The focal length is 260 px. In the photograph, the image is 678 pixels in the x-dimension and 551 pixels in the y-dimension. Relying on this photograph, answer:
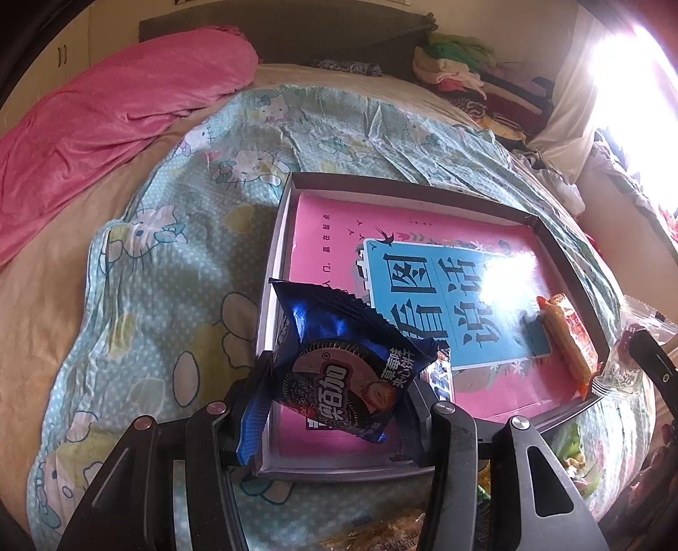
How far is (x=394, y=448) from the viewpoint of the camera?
117 mm

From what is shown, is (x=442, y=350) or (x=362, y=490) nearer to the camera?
(x=362, y=490)

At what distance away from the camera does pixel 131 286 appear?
0.493 ft

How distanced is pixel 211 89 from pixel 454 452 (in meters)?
0.76

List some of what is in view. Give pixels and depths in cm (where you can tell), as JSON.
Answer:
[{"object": "dark blue cookie packet", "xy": [339, 360], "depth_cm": 8.4}, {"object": "Hello Kitty sheet", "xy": [178, 254], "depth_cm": 16.0}, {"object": "orange snack packet", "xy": [570, 339]}, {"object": "shallow box", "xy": [293, 189], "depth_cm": 21.6}, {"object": "pink quilt", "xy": [106, 115]}]

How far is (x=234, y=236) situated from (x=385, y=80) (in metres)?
1.44

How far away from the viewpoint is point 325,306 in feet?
0.28

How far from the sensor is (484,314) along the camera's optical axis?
18.3 cm

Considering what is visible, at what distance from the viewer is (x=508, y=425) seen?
0.06 metres

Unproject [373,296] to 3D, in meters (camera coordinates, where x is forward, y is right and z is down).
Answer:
(0.182, 0.028, 0.005)

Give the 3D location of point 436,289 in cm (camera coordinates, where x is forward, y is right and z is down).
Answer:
(19.2, 7.9, -0.1)

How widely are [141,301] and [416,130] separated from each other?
0.49 metres

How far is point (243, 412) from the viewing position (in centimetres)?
7.4

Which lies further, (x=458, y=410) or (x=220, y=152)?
(x=220, y=152)

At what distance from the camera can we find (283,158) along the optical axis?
11.02 inches

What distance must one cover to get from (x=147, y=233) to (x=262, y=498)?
19.4cm

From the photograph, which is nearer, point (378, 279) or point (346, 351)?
point (346, 351)

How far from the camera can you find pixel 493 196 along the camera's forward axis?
33.2cm
